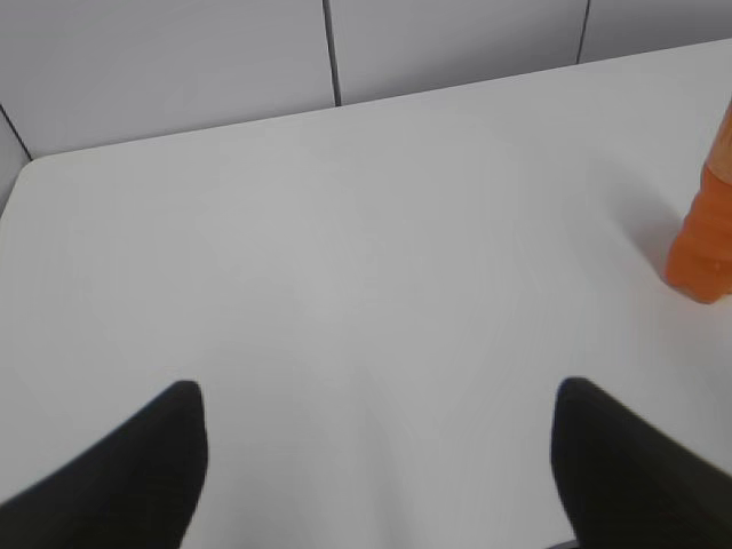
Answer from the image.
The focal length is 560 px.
The depth of the spot at pixel column 612, row 519 is 95 mm.
Checking the spot at pixel column 38, row 252 against the spot at pixel column 424, row 464, the farther from the camera turns out to be the spot at pixel column 38, row 252.
In this image, the spot at pixel column 604, row 267 is behind the spot at pixel column 556, row 458 by roughly 375 mm.
